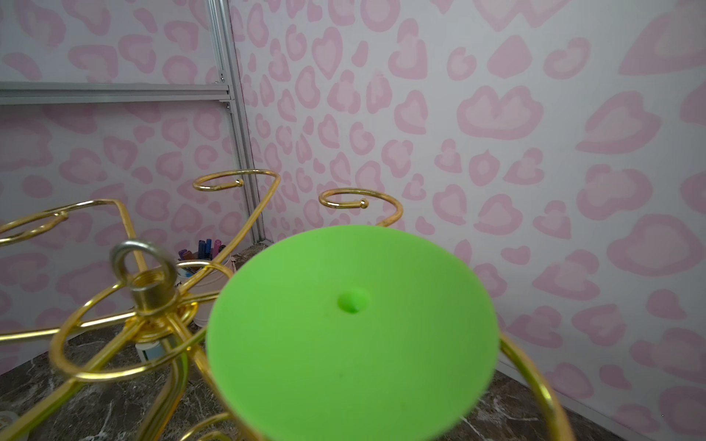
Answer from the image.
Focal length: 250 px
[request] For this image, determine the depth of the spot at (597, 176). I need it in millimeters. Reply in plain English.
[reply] Close to 295mm.
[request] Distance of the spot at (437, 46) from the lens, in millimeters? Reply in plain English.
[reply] 352mm from the camera.
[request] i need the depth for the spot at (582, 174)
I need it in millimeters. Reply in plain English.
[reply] It's about 303mm away.
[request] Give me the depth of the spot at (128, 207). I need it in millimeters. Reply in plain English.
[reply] I'd estimate 539mm.
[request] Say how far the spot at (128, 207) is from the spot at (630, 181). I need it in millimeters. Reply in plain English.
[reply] Somewhere around 845mm.
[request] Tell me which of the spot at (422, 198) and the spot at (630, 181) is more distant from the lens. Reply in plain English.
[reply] The spot at (422, 198) is farther.
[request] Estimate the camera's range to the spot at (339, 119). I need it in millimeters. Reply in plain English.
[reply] The spot at (339, 119) sits about 487mm away.
